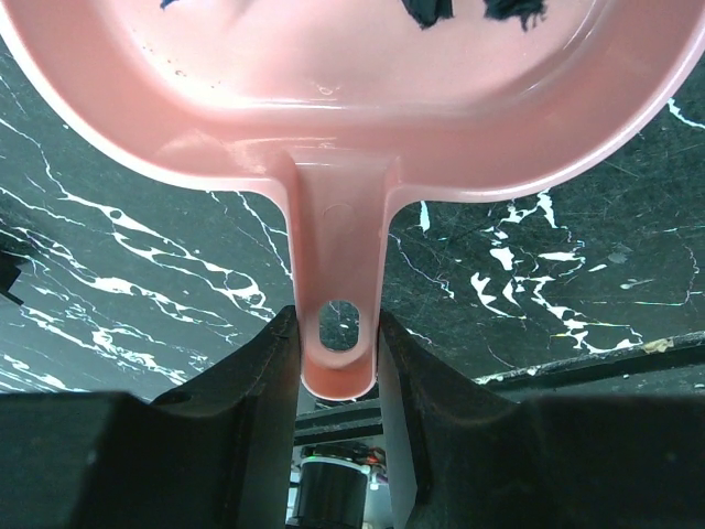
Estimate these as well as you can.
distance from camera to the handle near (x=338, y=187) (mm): 110
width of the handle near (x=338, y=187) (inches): 1.0
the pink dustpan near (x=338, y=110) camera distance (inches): 4.6
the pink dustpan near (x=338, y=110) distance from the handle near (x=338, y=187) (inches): 0.9
